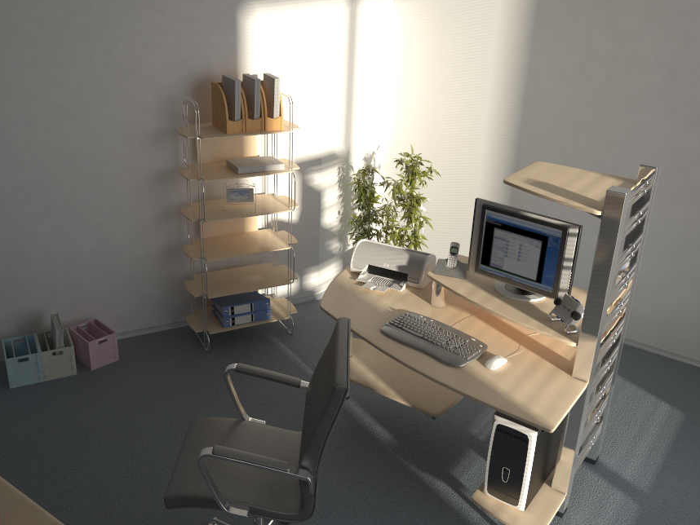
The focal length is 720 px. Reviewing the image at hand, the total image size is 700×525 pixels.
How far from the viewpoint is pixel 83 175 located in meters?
4.17

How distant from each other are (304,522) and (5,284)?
2.29 metres

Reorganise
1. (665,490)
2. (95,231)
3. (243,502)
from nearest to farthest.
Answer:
(243,502)
(665,490)
(95,231)

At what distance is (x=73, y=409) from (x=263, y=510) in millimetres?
1786

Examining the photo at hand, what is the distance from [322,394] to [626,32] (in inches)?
121

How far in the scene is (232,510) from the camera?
2.59m

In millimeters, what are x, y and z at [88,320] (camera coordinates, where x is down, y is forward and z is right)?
(369, 4526, -1652)

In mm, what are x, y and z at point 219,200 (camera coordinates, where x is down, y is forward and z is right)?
(-390, 4546, -824)

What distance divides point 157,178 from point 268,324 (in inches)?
49.2

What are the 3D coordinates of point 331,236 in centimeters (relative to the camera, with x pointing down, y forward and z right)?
(-19, 526, -13)

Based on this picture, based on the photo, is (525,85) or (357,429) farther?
(525,85)

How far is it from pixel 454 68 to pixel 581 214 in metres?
1.32

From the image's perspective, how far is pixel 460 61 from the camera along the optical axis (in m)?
4.96

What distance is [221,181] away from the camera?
181 inches

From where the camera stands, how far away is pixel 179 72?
4210 millimetres

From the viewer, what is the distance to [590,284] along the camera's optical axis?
116 inches

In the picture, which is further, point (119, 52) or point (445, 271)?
point (119, 52)

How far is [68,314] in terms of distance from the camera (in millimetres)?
4447

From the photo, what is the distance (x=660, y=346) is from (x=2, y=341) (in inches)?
162

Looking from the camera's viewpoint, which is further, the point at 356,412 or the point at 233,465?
the point at 356,412

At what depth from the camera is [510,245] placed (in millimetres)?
3378

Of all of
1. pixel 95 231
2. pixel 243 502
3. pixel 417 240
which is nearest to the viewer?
pixel 243 502

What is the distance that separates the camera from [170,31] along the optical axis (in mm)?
4102
